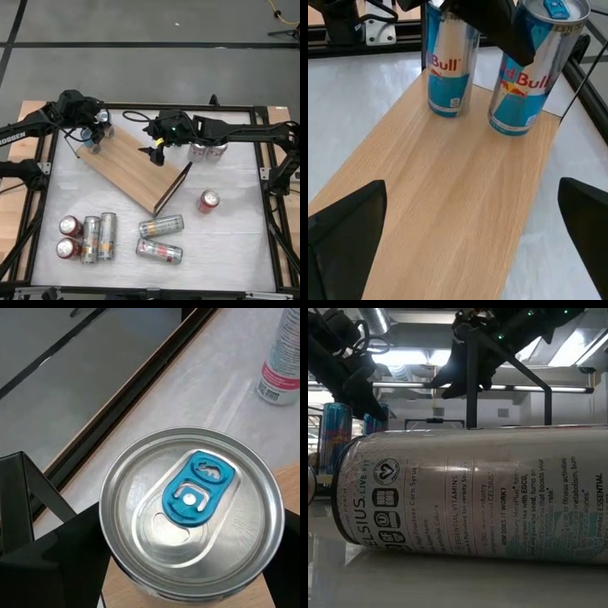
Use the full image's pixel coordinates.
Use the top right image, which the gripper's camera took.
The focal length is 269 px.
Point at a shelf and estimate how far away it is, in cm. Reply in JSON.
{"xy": [447, 200], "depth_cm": 27.1}
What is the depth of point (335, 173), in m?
0.283
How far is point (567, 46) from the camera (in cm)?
21.0
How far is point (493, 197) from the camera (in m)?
0.274
